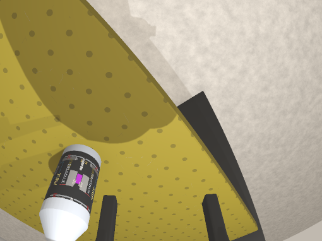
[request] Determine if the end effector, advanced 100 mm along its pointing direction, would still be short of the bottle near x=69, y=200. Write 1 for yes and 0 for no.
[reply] 0
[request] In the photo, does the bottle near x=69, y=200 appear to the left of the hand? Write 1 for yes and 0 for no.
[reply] 1
